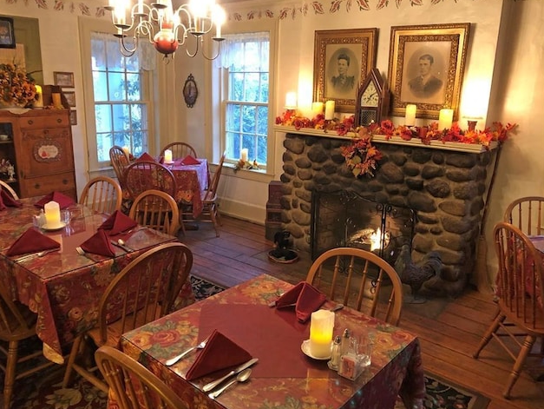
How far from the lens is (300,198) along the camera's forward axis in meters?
4.22

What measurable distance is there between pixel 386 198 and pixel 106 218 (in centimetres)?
213

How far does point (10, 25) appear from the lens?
4.05 m

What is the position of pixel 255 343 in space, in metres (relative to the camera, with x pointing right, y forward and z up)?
(-0.05, 1.49, -0.46)

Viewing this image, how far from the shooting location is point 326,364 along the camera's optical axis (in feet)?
4.55

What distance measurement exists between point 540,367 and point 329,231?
6.64 ft

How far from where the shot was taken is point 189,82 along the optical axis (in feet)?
17.5

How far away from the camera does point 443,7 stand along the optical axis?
3220 mm

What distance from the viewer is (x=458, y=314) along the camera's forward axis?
3180 mm

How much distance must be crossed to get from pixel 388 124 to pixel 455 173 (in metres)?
0.61

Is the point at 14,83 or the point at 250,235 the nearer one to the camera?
the point at 14,83

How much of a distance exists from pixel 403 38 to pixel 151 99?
10.5ft

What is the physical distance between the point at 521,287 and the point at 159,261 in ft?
6.00

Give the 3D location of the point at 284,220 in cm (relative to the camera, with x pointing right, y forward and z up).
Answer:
(12, 440, -16)

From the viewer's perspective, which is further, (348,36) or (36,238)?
(348,36)

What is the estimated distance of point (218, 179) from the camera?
4.66 meters

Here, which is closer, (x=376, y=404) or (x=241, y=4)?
(x=376, y=404)

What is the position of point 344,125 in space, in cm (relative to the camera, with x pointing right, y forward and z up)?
(59, 370, 65)

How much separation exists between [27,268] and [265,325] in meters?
1.13

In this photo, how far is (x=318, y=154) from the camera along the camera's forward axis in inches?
156

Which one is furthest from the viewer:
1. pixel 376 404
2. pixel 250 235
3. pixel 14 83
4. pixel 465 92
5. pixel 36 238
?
pixel 250 235

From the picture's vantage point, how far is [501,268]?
7.94ft

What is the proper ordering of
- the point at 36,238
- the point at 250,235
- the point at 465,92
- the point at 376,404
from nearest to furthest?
the point at 376,404, the point at 36,238, the point at 465,92, the point at 250,235
